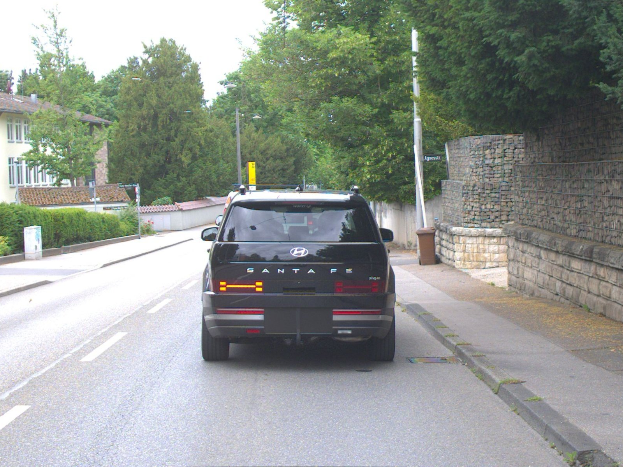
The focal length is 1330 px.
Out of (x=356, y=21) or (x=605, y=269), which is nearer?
(x=605, y=269)

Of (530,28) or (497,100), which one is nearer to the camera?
(530,28)

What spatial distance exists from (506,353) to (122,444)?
5510 mm

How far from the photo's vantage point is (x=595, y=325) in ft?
50.9

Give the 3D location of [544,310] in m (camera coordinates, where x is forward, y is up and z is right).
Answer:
(17.78, -1.02, 3.09)

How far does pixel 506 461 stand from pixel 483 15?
7.09 m

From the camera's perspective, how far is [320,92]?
48.1 metres

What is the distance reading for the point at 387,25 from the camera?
148 feet

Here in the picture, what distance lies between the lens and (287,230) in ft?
46.0

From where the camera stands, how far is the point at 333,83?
140ft

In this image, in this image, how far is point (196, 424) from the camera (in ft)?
30.9

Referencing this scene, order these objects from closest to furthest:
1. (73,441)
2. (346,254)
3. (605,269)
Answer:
(73,441) → (346,254) → (605,269)

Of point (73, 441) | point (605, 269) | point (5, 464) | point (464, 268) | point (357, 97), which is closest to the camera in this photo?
point (5, 464)

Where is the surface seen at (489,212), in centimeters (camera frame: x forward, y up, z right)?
(2941, 45, 392)

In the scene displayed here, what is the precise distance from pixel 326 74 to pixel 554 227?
2311 centimetres

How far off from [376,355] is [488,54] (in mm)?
5338

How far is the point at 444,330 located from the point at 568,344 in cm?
259

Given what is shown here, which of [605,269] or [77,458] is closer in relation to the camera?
[77,458]

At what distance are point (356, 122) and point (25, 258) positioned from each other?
37.8 feet

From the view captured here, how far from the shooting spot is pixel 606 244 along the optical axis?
16.9 meters

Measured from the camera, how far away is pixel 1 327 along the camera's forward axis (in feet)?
59.1

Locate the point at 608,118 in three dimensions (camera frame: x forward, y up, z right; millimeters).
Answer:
(17657, 1513, 3906)

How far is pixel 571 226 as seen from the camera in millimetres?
19050
